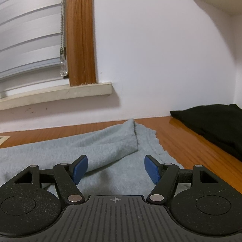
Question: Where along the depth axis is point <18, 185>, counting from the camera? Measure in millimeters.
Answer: 56 mm

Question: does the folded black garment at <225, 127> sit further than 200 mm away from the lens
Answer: yes

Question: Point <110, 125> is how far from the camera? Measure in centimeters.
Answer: 38.7 cm

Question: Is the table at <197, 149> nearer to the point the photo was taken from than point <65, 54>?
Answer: yes

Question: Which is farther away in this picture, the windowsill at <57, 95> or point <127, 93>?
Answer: point <127, 93>

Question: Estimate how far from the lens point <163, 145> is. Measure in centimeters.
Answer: 28.0 cm

